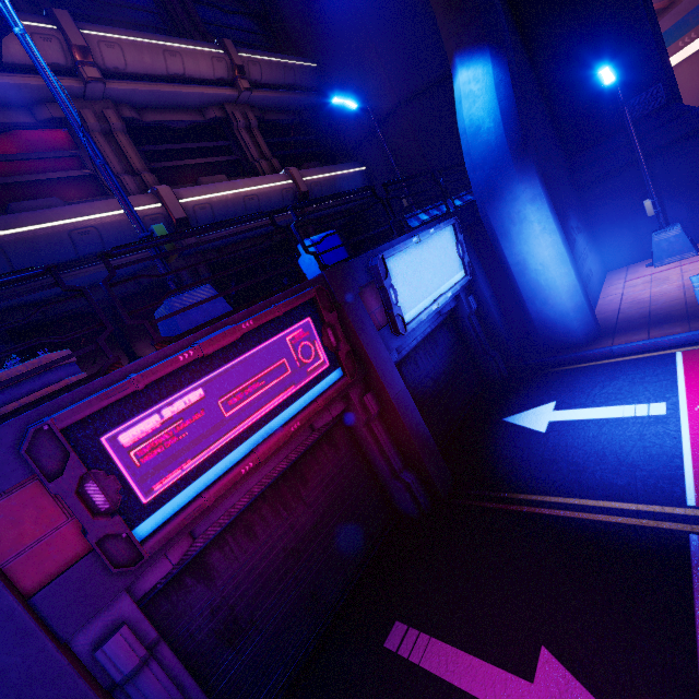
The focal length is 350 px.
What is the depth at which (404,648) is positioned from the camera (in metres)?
4.60

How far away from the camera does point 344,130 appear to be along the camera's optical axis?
52.5ft

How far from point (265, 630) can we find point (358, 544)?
193 cm

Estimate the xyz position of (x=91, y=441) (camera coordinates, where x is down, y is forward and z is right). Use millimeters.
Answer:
(824, 3119, -2305)

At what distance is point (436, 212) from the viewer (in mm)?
10758

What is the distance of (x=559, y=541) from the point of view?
4891mm

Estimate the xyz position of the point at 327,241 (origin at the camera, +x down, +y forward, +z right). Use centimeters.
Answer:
(-223, 726, -46)

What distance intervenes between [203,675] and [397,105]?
17508 millimetres

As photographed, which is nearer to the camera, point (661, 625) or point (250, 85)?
point (661, 625)

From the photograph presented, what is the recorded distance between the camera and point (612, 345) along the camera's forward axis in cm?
852

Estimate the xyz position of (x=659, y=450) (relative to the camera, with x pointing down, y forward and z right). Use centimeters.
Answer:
(157, 544, 482)

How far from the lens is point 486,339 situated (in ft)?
33.3

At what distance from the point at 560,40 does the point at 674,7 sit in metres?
27.8

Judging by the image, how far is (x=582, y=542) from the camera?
4.72 m

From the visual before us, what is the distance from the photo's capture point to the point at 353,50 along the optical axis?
1424cm

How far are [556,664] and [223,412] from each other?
14.7ft

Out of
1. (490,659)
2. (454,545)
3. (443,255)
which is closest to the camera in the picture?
(490,659)

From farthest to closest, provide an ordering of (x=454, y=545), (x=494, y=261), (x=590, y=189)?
(x=590, y=189), (x=494, y=261), (x=454, y=545)

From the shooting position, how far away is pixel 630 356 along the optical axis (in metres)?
8.06

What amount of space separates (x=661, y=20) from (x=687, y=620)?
43.4m

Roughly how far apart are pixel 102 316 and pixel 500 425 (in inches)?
308

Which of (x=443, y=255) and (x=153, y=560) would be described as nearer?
(x=153, y=560)
